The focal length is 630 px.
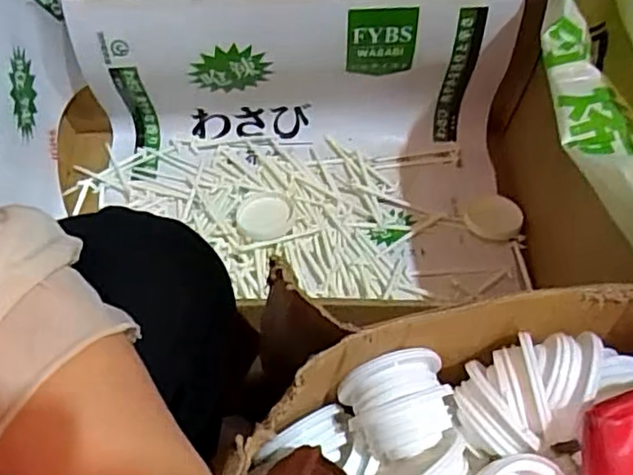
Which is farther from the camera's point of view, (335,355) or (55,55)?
(55,55)

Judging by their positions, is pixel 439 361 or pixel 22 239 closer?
pixel 22 239

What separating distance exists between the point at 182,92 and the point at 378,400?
607 millimetres

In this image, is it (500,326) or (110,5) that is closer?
(500,326)

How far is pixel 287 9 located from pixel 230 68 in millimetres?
112

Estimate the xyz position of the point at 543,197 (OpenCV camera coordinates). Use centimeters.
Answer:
(35.5, -6.2, 98.7)

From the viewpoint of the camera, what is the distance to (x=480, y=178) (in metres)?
0.953

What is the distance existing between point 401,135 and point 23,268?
2.485ft

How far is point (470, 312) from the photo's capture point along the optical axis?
1.355ft

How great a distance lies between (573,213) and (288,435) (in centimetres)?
71.4

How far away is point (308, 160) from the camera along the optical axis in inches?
37.33

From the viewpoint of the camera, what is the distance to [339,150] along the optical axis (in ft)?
3.147

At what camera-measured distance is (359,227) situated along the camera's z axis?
2.912 ft

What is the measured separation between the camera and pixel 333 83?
2.927ft

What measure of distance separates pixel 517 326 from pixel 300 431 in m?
0.165

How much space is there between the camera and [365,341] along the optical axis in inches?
15.44

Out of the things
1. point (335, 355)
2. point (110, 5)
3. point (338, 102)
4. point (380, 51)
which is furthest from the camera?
point (338, 102)

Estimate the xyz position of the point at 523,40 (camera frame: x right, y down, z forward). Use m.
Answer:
(0.283, -0.270, 0.867)

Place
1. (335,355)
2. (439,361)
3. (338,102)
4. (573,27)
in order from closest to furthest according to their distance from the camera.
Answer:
(335,355) < (439,361) < (573,27) < (338,102)

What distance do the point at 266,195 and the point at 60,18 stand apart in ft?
1.117

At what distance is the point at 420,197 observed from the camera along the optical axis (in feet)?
3.028

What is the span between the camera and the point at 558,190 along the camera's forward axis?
3.203 ft

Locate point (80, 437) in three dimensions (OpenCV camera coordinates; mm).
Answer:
(-89, 75, 238)
